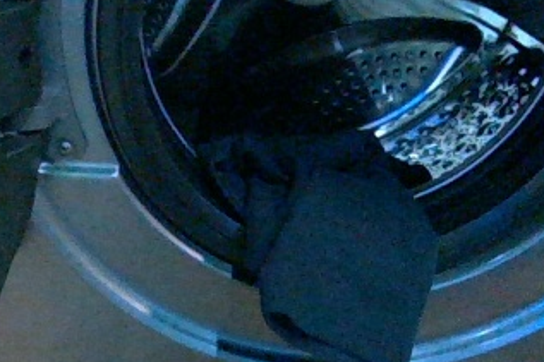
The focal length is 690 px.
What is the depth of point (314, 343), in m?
0.500
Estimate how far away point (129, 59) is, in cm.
45.2
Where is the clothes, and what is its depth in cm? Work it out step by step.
Location: (340, 268)
Edges: (256, 277), (425, 214)
Size in pixels = sqrt((425 - 256)^2 + (277 - 214)^2) = 180 px
Actual size: about 14.7 cm
Depth = focal length * actual size / size in pixels = 690 * 14.7 / 180 = 56.4 cm
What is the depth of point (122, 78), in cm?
45.4
